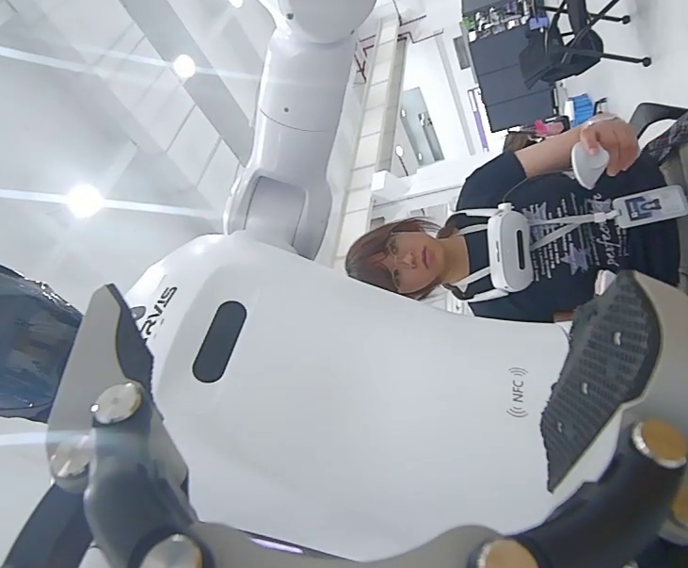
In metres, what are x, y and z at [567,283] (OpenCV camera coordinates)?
(0.425, 0.002, 0.844)

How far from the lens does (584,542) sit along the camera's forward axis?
2.38 inches

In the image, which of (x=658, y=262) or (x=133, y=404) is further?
(x=658, y=262)

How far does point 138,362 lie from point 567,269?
875 mm

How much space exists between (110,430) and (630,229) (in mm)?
920

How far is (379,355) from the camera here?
35.4cm

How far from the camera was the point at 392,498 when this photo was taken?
306 mm

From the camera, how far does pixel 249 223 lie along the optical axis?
503 millimetres

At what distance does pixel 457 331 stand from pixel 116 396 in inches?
12.45

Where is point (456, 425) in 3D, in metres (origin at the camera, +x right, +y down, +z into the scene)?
(0.077, 0.101, 0.315)

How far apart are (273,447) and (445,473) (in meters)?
0.120

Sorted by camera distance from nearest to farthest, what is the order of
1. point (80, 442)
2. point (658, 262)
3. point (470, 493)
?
point (80, 442), point (470, 493), point (658, 262)

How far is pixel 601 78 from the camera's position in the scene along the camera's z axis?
335.7 cm

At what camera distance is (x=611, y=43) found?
9.863ft

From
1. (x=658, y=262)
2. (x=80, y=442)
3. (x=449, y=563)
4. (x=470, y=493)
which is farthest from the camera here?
(x=658, y=262)

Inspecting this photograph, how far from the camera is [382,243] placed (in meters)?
0.967

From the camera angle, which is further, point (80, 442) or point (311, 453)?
point (311, 453)

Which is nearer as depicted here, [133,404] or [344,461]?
[133,404]

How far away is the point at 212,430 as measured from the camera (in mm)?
322

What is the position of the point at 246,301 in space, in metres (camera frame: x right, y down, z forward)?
(-0.083, 0.016, 0.372)

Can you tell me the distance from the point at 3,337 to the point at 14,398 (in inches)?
2.49

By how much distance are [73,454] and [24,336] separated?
1.546 ft

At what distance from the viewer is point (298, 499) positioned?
316 mm
